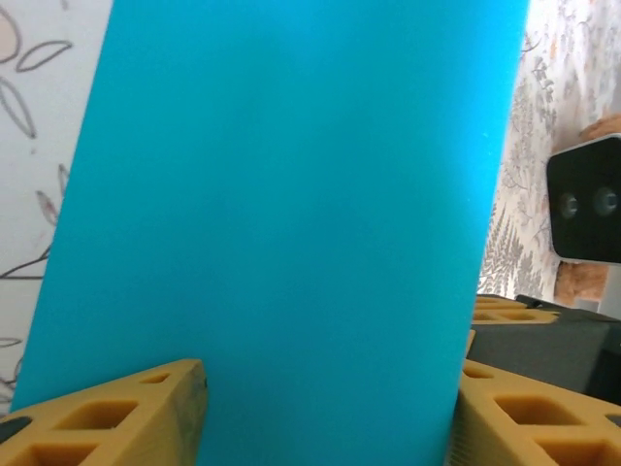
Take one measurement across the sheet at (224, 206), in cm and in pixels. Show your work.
True size ≈ 7.4 cm
Edge pixels: (70, 177), (482, 255)
Apparent size = √((482 - 70)² + (255 - 177)²) = 419 px
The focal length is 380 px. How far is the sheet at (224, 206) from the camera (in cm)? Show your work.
Distance = focal length × true size / apparent size = 380 × 7.4 / 419 = 6.7 cm
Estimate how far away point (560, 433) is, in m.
0.058
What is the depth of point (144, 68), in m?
0.070
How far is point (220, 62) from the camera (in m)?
0.069
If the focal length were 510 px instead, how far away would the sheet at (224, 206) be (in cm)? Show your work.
Distance = focal length × true size / apparent size = 510 × 7.4 / 419 = 9.0 cm
